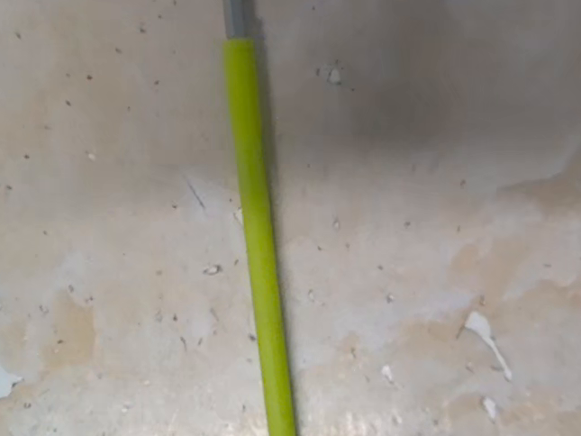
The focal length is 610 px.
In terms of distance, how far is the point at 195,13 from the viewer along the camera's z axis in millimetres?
157

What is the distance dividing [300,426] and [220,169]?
0.07m

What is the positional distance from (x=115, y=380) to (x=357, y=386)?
67 millimetres

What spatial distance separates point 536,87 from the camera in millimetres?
155

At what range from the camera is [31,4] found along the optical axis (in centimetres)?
16.0

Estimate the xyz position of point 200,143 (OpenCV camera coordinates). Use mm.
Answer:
(-24, -19, 164)

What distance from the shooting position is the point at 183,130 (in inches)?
6.44

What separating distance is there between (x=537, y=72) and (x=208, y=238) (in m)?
0.10

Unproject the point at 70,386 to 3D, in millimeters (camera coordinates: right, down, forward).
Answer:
(-61, 43, 178)

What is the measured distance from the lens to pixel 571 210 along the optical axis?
6.33 inches

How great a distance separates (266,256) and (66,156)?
0.06 metres

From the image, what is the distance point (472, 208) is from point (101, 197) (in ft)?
0.33

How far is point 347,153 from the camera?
162 mm

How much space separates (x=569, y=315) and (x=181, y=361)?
4.21 inches

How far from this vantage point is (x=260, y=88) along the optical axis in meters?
0.16

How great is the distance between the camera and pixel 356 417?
17.5 centimetres

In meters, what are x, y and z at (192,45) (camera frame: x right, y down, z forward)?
(-0.026, -0.043, 0.159)

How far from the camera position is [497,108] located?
0.514 ft
